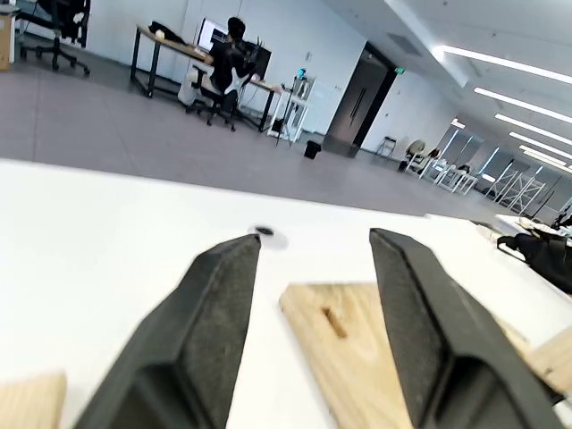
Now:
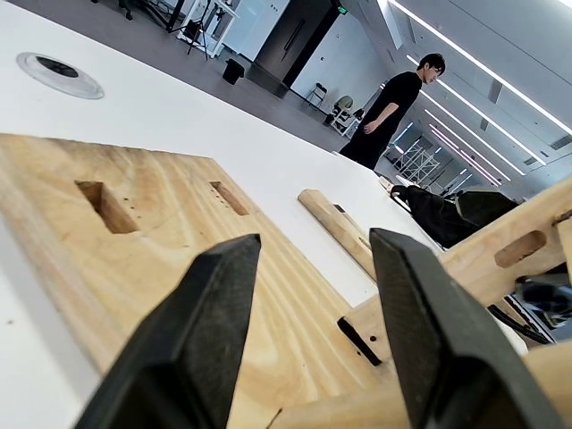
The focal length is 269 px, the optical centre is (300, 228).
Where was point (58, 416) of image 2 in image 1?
out of view
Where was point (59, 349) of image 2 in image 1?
out of view
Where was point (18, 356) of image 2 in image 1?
out of view
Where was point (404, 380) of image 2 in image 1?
on the gripper
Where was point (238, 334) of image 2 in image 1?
on the gripper
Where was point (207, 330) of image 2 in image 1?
on the gripper
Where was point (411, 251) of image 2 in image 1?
on the gripper
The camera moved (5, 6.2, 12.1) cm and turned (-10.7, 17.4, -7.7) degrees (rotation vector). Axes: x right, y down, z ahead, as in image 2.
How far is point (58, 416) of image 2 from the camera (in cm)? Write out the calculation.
In image 1: out of view, so can't triangulate
Estimated depth: about 9.1 cm
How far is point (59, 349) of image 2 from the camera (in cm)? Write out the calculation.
In image 1: out of view, so can't triangulate
Estimated depth: about 10.4 cm
